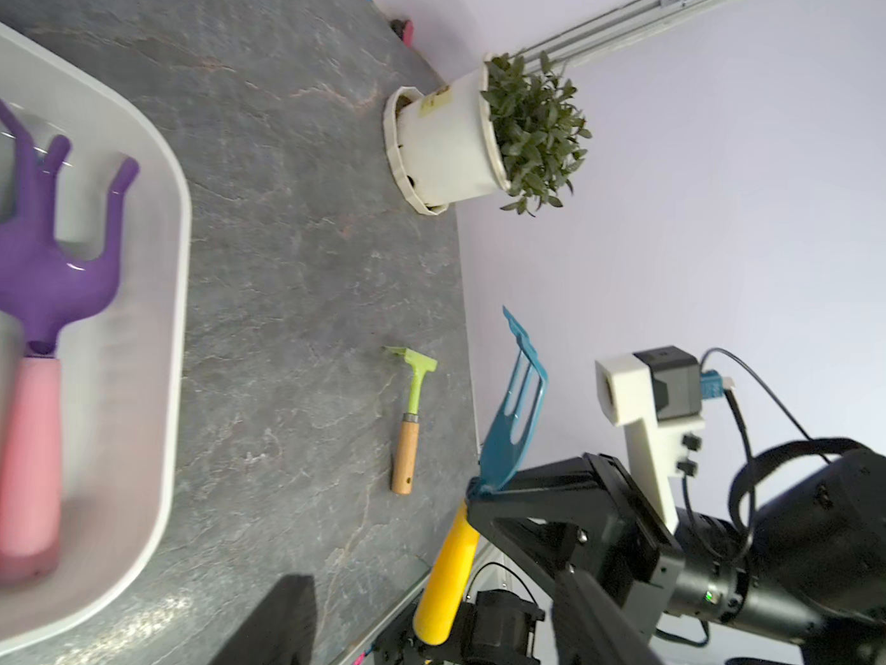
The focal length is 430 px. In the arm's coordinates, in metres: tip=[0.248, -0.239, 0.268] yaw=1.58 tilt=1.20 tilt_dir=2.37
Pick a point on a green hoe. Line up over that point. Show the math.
Green hoe: at (411, 426)
Going straight down, the gripper lands at: (12, 531)
Error right in the picture ≈ 0.344 m
Error up in the picture ≈ 0.073 m
Picture right, in the arm's axes = (cos(yaw), sin(yaw)) = (cos(1.58), sin(1.58)) = (-0.009, 1.000)
Picture up, in the arm's axes = (-sin(yaw), cos(yaw)) = (-1.000, -0.009)
Move = error right * picture right + error up * picture up = 0.344 * (-0.009, 1.000) + 0.073 * (-1.000, -0.009) = (-0.076, 0.343) m
Target = tip + move = (0.248, -0.239) + (-0.076, 0.343) = (0.172, 0.104) m
Length of the move = sqrt((-0.076)^2 + 0.343^2) = 0.351 m
Lined up before moving (within 0.02 m)? 0.351 >= 0.02, so no
